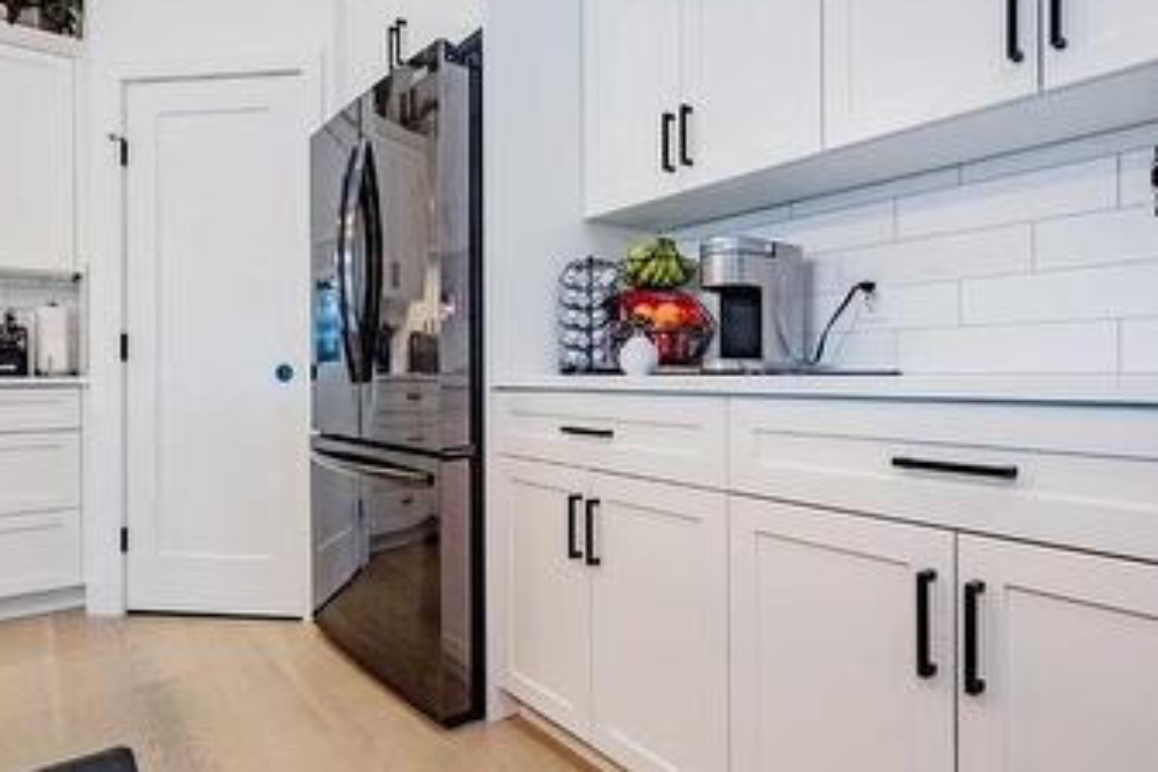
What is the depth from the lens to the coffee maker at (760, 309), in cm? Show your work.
Edge pixels: (748, 235), (748, 367)
Physical span parallel to the image plane: about 31.1 cm
Span in the image = 367 - 235 = 132 px
Focal length: about 820 px
Depth = focal length * physical span / span in the image = 820 * 31.1 / 132 = 193.2 cm
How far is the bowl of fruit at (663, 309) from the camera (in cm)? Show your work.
Edge pixels: (663, 236), (663, 366)
Physical span parallel to the image plane: about 33.2 cm
Span in the image = 366 - 236 = 130 px
Depth = focal length * physical span / span in the image = 820 * 33.2 / 130 = 209.4 cm
